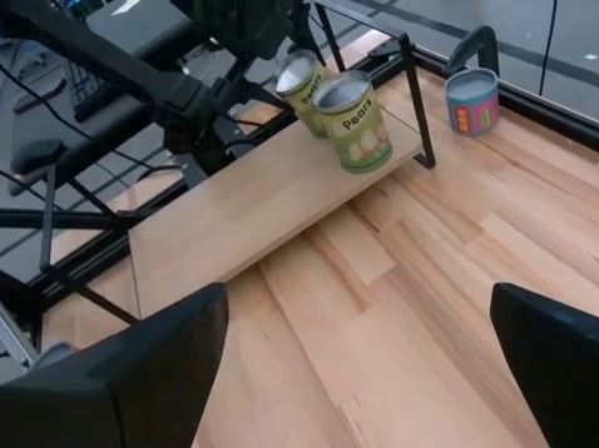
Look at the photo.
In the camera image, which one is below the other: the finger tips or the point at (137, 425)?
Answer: In the camera image, the point at (137, 425) is below the finger tips.
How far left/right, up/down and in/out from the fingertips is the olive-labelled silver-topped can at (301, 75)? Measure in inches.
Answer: 1.7in to the left, 2.2in up and 16.9in forward, relative to the hand.
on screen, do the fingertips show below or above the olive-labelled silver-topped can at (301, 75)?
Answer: In the photo, the fingertips are below the olive-labelled silver-topped can at (301, 75).
